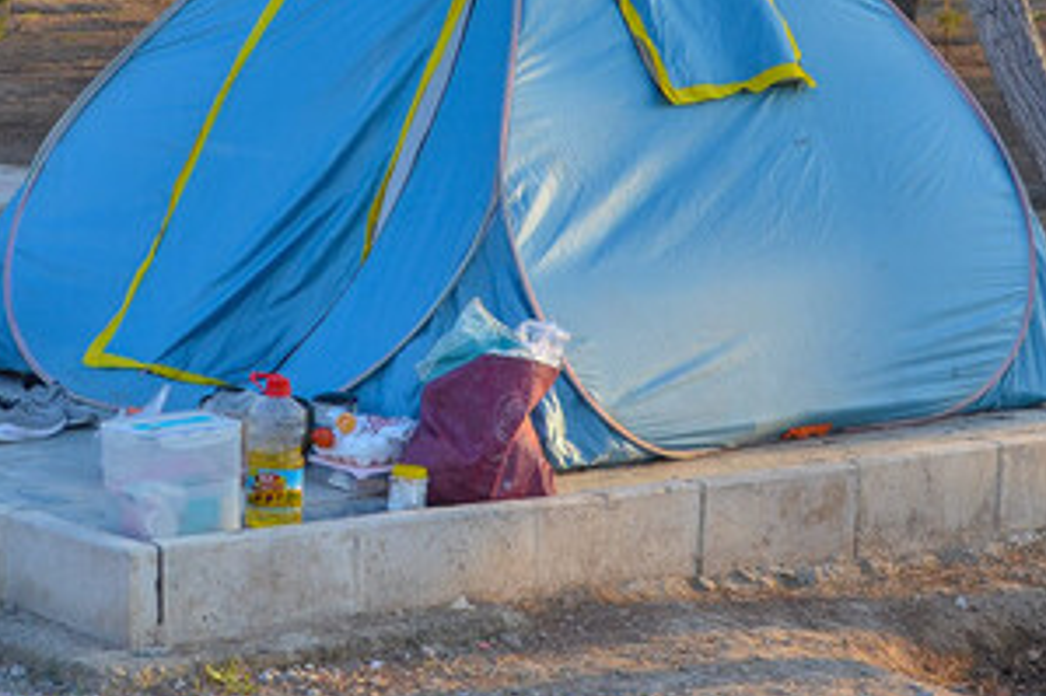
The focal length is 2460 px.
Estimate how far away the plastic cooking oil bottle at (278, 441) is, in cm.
600.8
